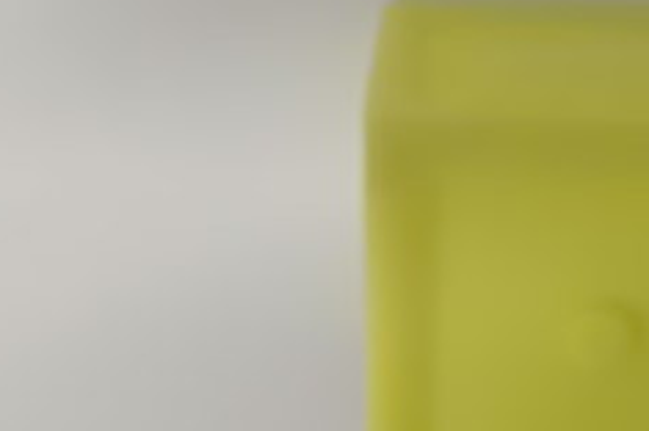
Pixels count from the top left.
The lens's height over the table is 187 millimetres.
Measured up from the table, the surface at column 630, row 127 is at 50 millimetres.
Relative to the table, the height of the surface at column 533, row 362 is 53 millimetres.
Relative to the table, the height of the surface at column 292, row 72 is 0 millimetres.
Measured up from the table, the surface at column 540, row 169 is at 54 millimetres.
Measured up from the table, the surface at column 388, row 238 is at 54 millimetres.
